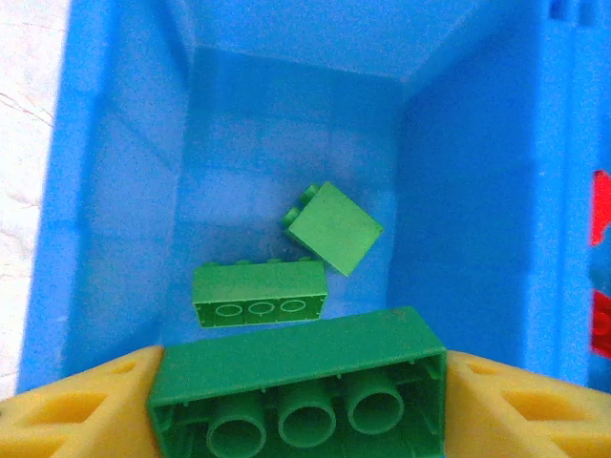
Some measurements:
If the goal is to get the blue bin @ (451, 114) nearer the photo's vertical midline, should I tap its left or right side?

Right.

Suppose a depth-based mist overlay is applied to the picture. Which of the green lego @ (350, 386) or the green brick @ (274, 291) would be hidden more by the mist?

The green brick.

